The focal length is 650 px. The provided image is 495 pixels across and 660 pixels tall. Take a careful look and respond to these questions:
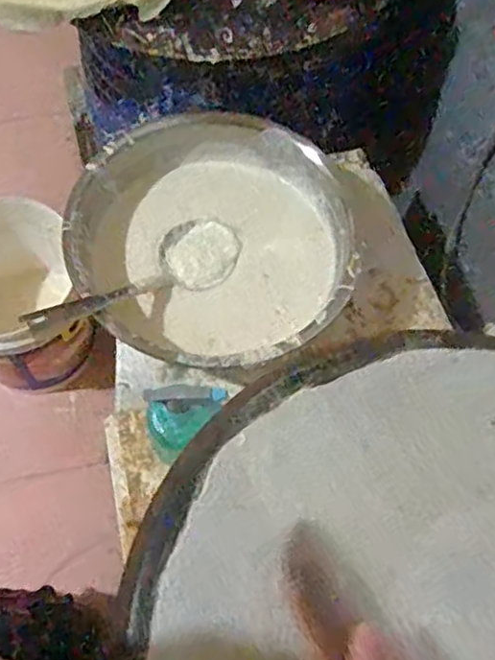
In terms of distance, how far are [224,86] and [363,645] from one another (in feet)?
2.517

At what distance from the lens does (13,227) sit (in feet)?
4.621

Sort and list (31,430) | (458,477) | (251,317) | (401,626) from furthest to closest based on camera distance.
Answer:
(31,430), (251,317), (458,477), (401,626)

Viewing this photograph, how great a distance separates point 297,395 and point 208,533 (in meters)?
0.142

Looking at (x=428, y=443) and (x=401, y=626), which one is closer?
(x=401, y=626)

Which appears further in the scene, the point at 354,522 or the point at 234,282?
the point at 234,282

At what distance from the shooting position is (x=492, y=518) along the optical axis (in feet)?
1.847

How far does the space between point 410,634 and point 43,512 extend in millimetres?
1028

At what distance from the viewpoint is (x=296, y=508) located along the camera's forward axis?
21.33 inches

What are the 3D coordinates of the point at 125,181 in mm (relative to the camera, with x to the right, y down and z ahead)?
(-184, -223, 966)

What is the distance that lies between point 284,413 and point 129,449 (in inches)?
13.41

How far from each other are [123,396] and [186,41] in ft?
1.653

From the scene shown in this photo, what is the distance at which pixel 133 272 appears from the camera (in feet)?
2.970

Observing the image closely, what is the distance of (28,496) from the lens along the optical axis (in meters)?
1.367

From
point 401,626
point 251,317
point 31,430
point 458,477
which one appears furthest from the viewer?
point 31,430

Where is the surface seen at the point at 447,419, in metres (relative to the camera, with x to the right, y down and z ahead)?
(0.176, 0.079, 0.589)

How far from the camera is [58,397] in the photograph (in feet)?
4.813

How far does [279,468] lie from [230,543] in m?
0.073

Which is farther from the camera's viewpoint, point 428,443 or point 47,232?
point 47,232

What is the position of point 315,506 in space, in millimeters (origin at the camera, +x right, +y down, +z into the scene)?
(55, 144, 544)

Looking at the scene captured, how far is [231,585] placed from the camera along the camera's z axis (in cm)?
51.2

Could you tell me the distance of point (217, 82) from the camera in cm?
94.2

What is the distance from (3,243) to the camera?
4.676 ft
